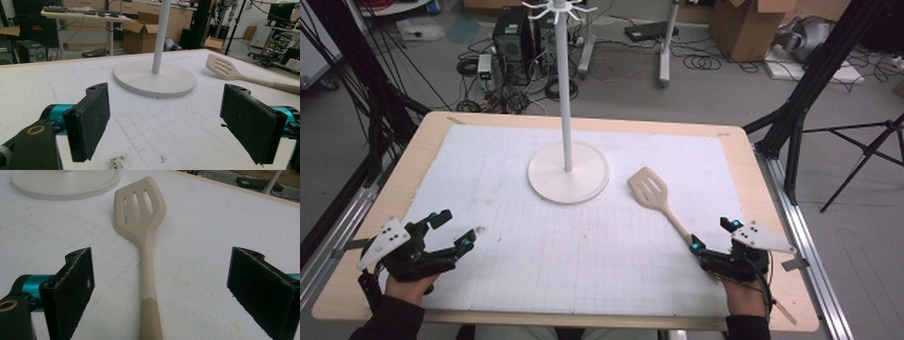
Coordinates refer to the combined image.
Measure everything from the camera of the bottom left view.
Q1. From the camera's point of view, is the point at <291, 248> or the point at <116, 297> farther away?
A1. The point at <291, 248> is deeper.

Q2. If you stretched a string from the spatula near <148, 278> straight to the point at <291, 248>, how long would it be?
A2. Just about 214mm.

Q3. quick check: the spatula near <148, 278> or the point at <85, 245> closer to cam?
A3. I'd say the spatula near <148, 278>.

